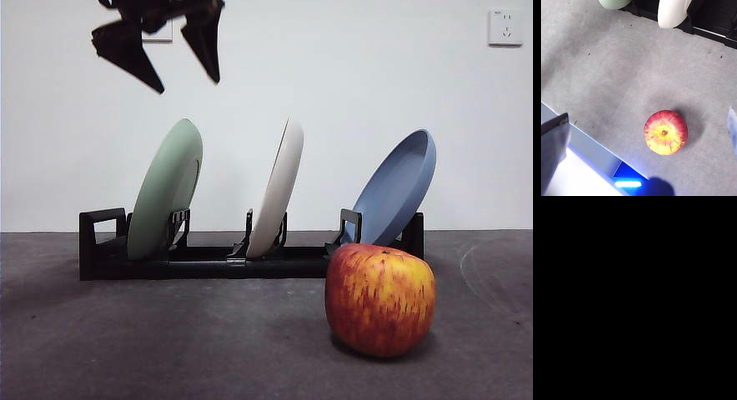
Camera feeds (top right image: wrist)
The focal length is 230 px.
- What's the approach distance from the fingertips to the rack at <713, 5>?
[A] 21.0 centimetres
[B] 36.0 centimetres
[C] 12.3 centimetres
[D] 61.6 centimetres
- [B] 36.0 centimetres
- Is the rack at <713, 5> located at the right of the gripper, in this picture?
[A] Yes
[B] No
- [A] Yes
